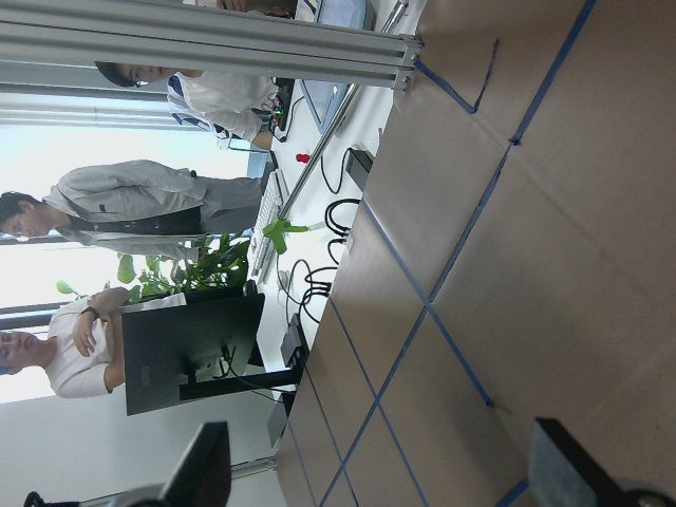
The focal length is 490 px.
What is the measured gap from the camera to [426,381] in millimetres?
679

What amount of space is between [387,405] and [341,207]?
1.291 ft

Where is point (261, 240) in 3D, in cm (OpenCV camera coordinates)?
(-24.1, -4.1, 150.5)

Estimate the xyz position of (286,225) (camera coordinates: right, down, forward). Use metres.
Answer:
(-0.130, -0.068, 1.197)

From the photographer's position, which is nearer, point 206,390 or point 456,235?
point 456,235

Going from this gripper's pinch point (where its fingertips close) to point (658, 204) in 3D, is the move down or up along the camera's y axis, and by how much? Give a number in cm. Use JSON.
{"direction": "up", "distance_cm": 9.5}

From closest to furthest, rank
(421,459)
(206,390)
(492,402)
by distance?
1. (492,402)
2. (421,459)
3. (206,390)

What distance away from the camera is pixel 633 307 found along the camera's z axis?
40.1 centimetres

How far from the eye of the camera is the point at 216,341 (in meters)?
1.201

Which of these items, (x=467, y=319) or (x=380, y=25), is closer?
(x=467, y=319)

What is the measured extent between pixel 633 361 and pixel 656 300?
0.057 m

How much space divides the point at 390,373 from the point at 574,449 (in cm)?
65.9

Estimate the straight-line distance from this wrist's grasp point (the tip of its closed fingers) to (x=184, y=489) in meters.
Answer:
0.068

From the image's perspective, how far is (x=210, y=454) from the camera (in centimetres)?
12.6

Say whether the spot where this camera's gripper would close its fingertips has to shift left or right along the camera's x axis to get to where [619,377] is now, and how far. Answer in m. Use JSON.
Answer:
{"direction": "right", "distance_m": 0.225}

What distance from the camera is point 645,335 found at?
392mm

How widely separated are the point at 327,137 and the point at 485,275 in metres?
0.517

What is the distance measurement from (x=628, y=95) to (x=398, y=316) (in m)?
0.432

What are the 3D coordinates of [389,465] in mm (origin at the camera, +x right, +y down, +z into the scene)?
(79, 341, 792)

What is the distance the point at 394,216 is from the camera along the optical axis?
72.5cm

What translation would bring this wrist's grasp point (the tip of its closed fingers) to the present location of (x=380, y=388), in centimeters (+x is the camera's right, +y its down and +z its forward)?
(5.4, 16.2, 64.0)

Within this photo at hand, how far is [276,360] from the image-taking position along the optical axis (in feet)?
5.023

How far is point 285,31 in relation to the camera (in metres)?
0.555

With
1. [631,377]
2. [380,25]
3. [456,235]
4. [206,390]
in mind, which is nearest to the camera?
[631,377]

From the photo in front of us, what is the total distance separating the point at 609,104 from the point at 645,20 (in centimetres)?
6.5

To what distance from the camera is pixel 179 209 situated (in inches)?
81.97

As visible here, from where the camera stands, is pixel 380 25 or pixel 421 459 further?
pixel 380 25
